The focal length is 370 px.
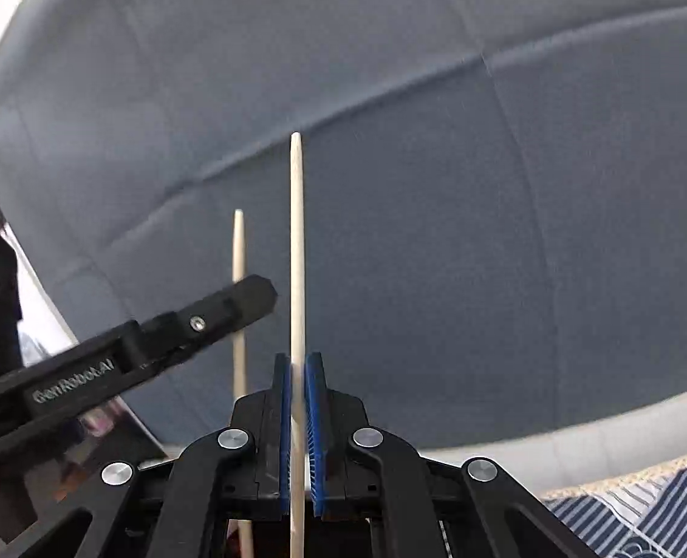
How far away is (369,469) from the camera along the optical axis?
7.6 cm

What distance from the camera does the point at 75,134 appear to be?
0.855 feet

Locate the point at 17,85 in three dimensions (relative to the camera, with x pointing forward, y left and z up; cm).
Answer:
(24.8, 34.6, 21.7)

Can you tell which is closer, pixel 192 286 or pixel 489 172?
pixel 489 172

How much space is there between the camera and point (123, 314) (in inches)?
14.35

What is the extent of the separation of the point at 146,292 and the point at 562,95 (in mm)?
377

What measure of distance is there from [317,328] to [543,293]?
17.1 centimetres

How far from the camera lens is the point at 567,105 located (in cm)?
16.5

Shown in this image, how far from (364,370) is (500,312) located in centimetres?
12.0

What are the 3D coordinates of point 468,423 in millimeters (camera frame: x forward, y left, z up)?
(302, -114, -126)

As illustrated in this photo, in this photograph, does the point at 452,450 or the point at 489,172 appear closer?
the point at 489,172

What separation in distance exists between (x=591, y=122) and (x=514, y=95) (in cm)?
5.0

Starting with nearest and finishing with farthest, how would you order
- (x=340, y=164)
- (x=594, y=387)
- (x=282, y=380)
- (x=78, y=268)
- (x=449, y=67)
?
(x=282, y=380)
(x=449, y=67)
(x=340, y=164)
(x=594, y=387)
(x=78, y=268)

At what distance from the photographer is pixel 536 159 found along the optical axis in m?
0.186

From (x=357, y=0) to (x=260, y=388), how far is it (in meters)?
0.333

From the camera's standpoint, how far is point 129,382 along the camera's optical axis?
0.296 feet

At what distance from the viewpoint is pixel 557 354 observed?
0.244 metres

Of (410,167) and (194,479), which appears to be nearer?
(194,479)

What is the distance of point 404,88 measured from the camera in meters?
0.187

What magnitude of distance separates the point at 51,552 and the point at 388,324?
0.248 metres

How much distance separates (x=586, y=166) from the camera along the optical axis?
6.99 inches

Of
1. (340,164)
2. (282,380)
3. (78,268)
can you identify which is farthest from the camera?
(78,268)

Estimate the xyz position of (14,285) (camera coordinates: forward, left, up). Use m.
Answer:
(0.132, 0.161, -0.004)
